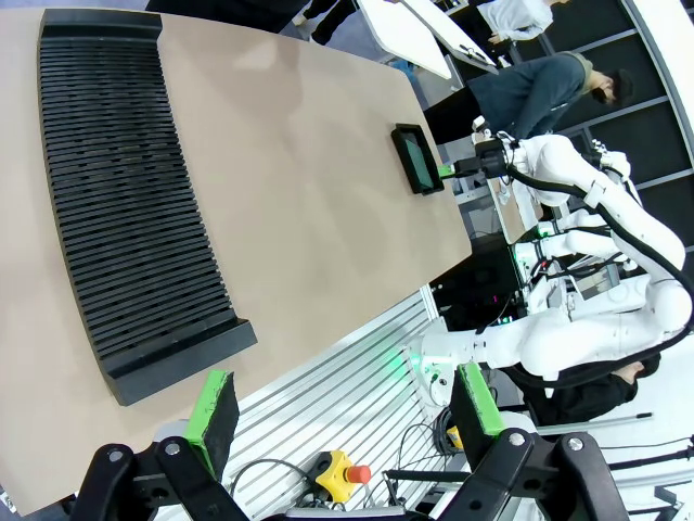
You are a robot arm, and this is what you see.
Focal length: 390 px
Q: what depth is the red emergency-stop button at pixel column 331, row 473 at
I need it in mm. Digits only.
A: 662
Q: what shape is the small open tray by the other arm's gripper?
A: rectangular
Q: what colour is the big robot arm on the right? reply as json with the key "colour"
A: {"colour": "white"}
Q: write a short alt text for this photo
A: a wrist-camera view of a robot workspace with a black slotted rack on a tan tabletop, another robot arm and people in the background.
